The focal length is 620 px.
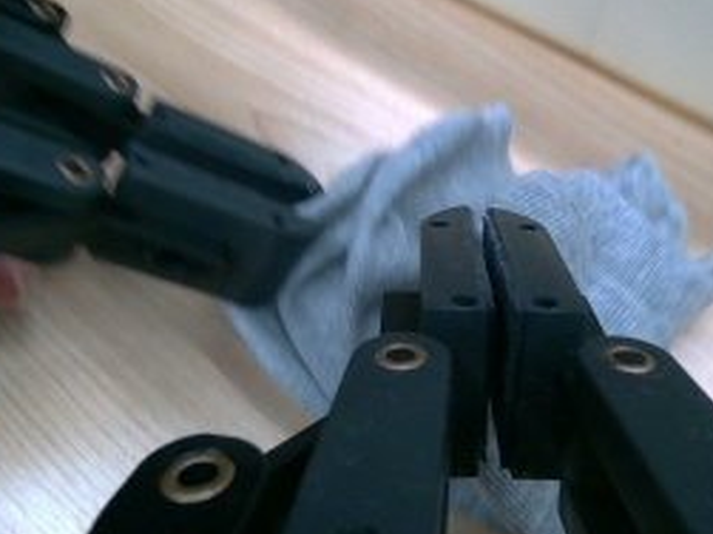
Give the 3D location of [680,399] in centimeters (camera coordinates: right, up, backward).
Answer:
(3.2, -1.3, -5.8)

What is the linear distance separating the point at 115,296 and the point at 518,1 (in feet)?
0.470

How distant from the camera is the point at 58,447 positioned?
0.462 feet

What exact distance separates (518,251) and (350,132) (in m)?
0.104

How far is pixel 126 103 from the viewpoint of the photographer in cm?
12.9

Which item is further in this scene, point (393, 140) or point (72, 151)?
point (393, 140)

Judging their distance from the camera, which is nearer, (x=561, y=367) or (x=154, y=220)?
(x=561, y=367)

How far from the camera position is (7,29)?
12.4 cm

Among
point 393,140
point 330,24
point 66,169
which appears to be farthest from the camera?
point 330,24

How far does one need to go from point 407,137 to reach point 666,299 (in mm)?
86

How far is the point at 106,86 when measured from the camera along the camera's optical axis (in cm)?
12.7

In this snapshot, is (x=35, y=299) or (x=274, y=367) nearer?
(x=274, y=367)

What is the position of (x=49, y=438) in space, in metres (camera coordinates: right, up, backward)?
(-0.065, -0.037, -0.142)

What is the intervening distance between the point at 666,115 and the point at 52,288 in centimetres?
17.5

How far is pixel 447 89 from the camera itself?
0.186 m

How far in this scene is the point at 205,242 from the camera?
0.408 ft

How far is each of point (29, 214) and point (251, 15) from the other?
0.127m

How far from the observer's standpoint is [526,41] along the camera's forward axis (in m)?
0.194

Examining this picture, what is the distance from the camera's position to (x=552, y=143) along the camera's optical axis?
173mm

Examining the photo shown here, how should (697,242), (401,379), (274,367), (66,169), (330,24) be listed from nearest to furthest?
(401,379), (66,169), (274,367), (697,242), (330,24)

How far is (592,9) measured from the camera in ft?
0.550

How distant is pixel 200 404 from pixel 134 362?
1.9 cm

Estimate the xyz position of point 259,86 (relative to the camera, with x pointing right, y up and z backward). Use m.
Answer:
(-0.029, 0.055, -0.191)
